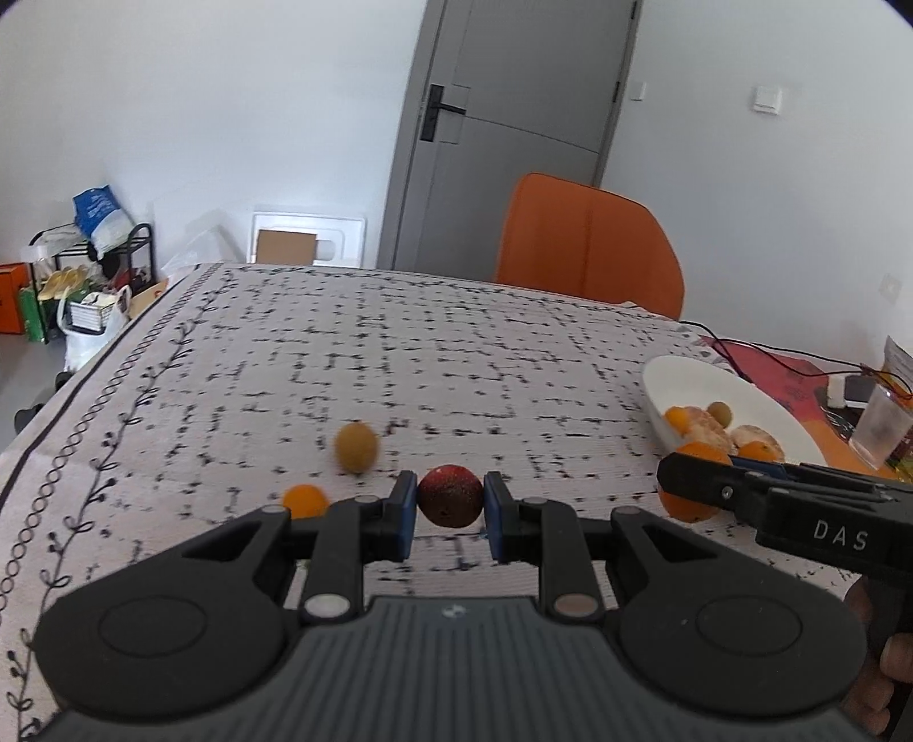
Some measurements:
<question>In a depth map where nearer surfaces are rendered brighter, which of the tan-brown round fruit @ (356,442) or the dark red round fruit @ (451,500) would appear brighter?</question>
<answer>the dark red round fruit</answer>
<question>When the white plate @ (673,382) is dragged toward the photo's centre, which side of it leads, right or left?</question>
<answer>left</answer>
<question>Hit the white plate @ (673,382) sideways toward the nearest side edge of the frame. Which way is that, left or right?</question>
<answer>right</answer>
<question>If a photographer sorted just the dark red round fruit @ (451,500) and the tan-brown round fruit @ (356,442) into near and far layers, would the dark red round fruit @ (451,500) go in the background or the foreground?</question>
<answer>the foreground</answer>
